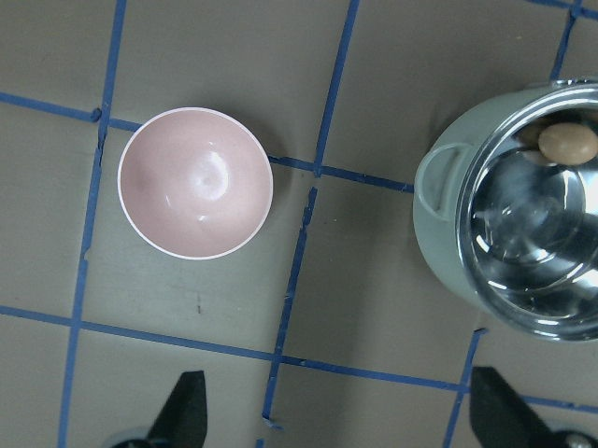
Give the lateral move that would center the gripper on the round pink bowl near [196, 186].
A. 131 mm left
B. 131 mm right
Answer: A. 131 mm left
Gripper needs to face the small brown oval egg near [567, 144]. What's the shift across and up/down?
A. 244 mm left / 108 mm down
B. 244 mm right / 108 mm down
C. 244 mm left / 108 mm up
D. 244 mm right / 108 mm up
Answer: D. 244 mm right / 108 mm up
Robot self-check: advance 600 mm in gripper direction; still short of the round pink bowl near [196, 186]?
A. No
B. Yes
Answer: A. No
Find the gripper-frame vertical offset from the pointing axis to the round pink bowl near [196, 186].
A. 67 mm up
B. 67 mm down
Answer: A. 67 mm up
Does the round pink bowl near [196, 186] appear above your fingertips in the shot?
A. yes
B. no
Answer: A. yes
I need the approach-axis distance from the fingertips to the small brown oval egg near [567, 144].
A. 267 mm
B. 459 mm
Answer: A. 267 mm
